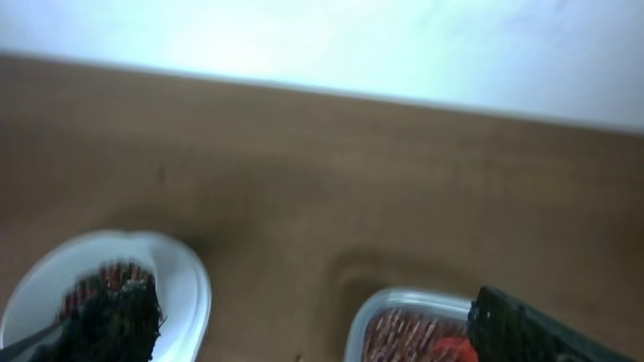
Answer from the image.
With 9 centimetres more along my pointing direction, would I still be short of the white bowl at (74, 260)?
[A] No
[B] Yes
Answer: [B] Yes
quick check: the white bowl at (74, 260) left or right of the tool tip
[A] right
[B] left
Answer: [B] left
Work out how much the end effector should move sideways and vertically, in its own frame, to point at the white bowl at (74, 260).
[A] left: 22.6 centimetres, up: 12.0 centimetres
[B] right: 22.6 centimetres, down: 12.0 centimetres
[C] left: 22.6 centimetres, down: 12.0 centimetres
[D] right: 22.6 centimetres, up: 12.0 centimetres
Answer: [C] left: 22.6 centimetres, down: 12.0 centimetres
